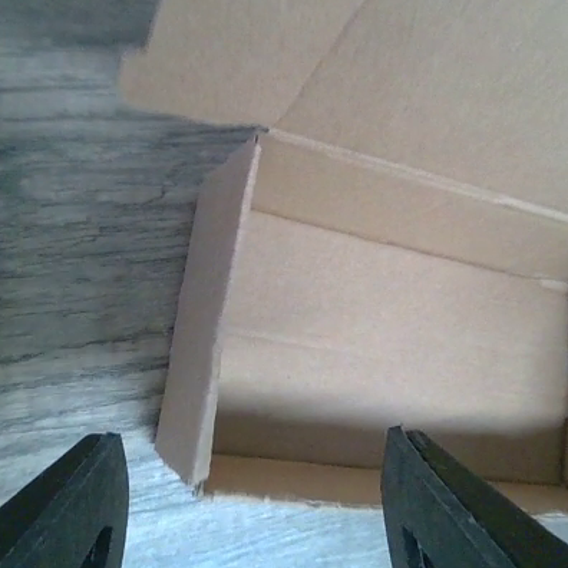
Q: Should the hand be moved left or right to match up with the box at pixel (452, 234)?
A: right
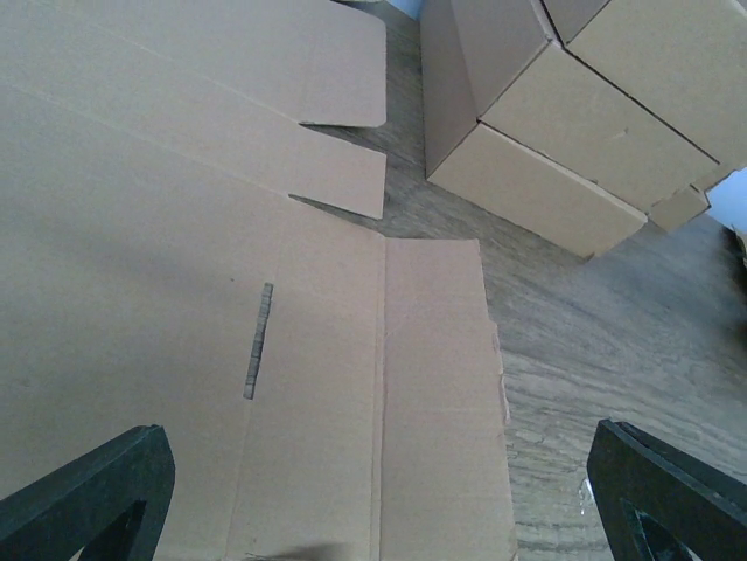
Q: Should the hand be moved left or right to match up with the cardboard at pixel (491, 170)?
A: right
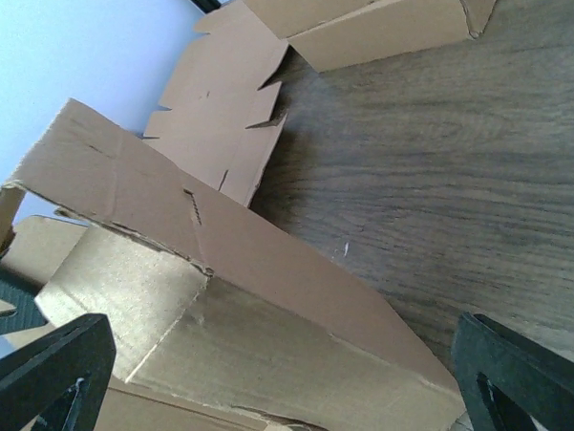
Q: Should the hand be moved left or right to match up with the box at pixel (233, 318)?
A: left
